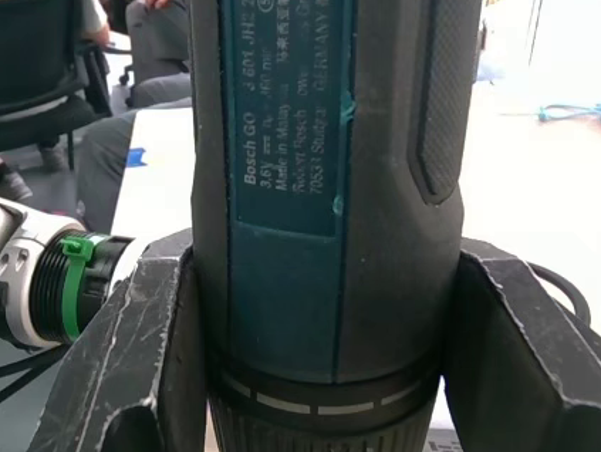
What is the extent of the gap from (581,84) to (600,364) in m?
0.787

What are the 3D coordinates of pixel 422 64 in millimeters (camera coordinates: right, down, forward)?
(13, -18, 60)

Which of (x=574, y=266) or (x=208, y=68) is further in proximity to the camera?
(x=574, y=266)

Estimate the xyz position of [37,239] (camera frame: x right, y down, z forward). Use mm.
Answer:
(-129, 6, 270)

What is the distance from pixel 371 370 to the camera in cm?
7.6

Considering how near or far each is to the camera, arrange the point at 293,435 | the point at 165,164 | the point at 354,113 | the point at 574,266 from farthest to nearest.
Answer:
the point at 165,164 > the point at 574,266 > the point at 293,435 > the point at 354,113

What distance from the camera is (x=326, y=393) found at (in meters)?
0.077

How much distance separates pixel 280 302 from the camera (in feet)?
0.232

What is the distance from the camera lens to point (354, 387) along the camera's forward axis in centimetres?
7.7

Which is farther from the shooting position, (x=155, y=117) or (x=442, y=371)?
(x=155, y=117)

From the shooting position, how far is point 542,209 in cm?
45.9

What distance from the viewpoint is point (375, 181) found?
0.063m

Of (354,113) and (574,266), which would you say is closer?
(354,113)

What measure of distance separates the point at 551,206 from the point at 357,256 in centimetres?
44.5

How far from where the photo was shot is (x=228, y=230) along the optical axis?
70mm

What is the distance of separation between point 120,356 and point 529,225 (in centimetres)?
42.7

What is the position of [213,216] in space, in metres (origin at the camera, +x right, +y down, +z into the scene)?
(-0.011, -0.001, 0.070)

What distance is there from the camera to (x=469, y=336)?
0.256 ft

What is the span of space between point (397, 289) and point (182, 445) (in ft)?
0.101

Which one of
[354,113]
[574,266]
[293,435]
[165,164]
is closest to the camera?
[354,113]

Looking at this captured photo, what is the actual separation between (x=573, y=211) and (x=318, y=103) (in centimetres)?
45.8

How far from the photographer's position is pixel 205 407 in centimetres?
8.3
